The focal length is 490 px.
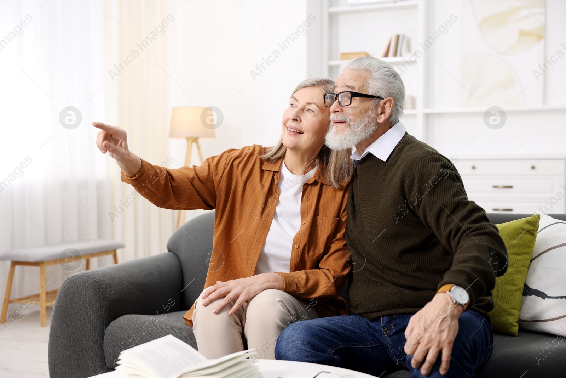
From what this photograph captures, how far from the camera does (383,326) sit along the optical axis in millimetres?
1389

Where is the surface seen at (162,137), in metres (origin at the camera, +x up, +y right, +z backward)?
(0.49, -1.16, -4.69)

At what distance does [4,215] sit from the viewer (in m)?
3.23

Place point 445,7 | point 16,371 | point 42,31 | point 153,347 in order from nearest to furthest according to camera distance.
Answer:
point 153,347 → point 16,371 → point 42,31 → point 445,7

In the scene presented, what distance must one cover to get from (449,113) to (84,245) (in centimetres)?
335

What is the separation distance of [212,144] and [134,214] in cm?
105

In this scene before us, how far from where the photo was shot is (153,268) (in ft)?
6.22

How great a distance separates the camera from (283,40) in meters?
4.52

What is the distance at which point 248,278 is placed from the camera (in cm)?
149

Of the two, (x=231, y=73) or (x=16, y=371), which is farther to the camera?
(x=231, y=73)

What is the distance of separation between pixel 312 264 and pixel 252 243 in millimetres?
216

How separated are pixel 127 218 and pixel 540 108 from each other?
145 inches

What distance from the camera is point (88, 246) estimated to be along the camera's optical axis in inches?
133

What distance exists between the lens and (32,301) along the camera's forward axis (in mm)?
3094

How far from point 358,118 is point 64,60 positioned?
290 cm

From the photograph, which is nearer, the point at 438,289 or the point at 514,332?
the point at 438,289

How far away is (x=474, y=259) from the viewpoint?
44.1 inches

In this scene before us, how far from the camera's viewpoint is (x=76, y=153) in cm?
379

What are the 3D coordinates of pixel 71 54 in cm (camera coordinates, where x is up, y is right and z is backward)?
(103, -162, -373)

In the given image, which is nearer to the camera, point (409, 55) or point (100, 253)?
point (100, 253)

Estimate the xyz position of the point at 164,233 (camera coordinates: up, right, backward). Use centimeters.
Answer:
(-44, -115, -471)

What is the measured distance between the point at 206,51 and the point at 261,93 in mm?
752

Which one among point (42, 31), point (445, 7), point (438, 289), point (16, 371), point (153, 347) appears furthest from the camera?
point (445, 7)
